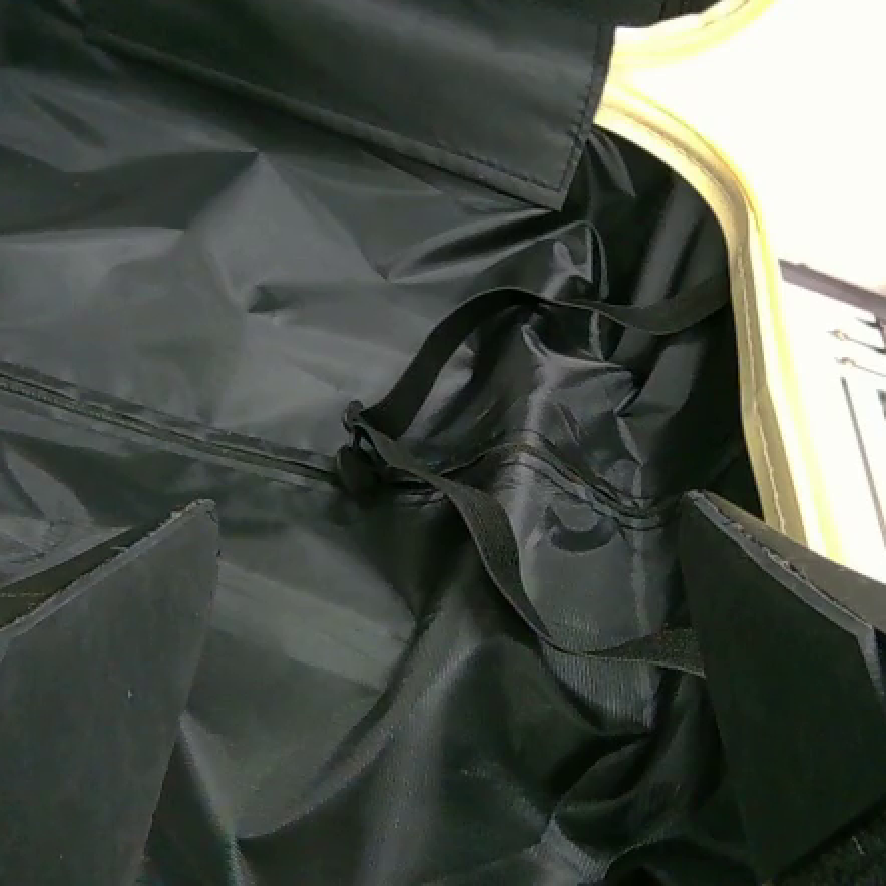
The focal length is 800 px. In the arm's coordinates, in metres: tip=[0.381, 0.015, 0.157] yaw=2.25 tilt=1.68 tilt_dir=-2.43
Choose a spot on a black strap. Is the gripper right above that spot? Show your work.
Black strap: pixel (504, 538)
Going straight down, the gripper lands at: (351, 746)
Offset right in the picture ≈ 0.035 m
Offset up in the picture ≈ 0.053 m
Picture right, in the arm's axes = (cos(yaw), sin(yaw)) = (cos(2.25), sin(2.25)) = (-0.628, 0.778)
Picture up, in the arm's axes = (-sin(yaw), cos(yaw)) = (-0.778, -0.628)
Move = offset right · picture right + offset up · picture up = 0.035 · (-0.628, 0.778) + 0.053 · (-0.778, -0.628) = (-0.063, -0.006) m
Goal = tip + move = (0.381, 0.015) + (-0.063, -0.006) = (0.318, 0.009) m
Length of the move = √((-0.063)² + (-0.006)²) = 0.063 m
Lined up (within 0.02 m)? 0.063 ≥ 0.02, so no
